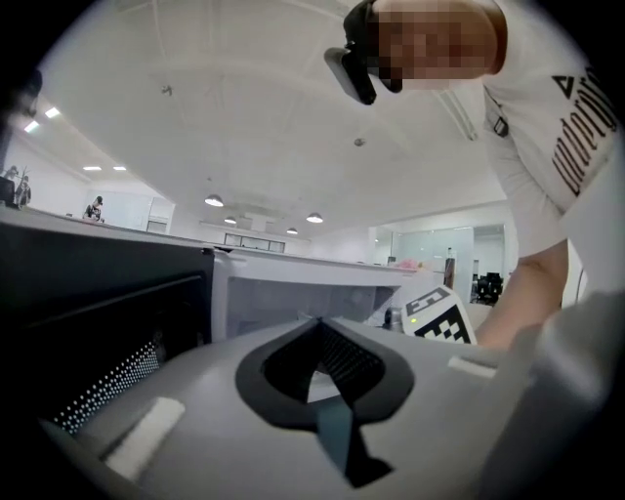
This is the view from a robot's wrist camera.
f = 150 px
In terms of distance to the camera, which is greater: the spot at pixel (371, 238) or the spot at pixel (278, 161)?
spot at pixel (371, 238)
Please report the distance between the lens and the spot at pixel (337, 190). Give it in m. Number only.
4.73
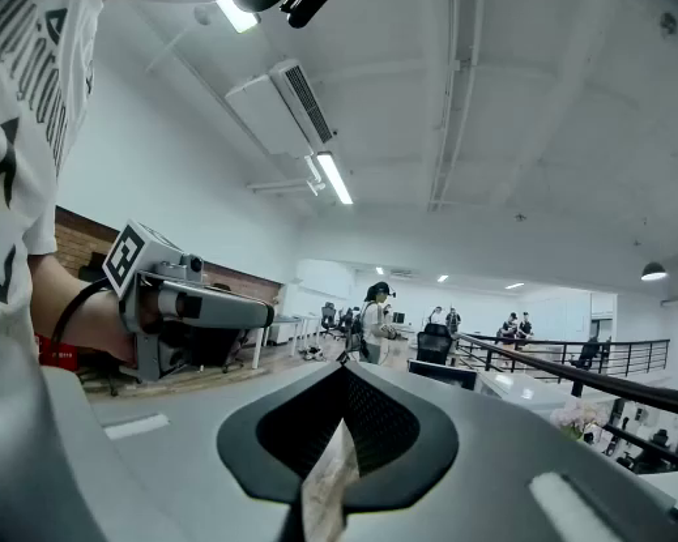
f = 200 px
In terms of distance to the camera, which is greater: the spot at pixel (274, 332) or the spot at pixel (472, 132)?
spot at pixel (274, 332)
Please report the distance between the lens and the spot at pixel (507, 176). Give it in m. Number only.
2.32
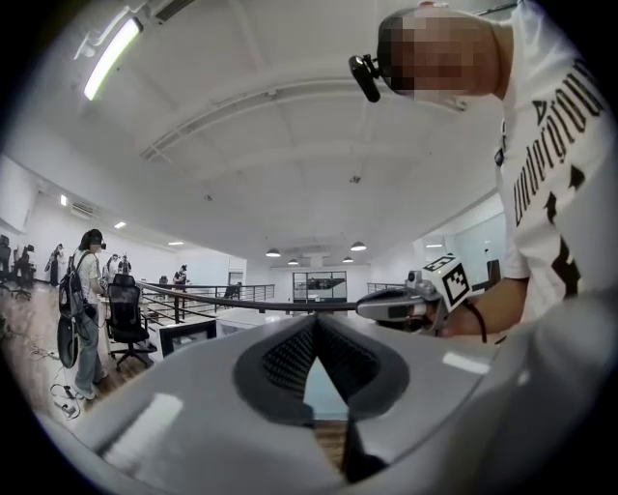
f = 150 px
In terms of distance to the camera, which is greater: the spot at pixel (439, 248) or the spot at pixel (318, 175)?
spot at pixel (439, 248)
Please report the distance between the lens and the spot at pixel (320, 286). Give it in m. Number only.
7.84
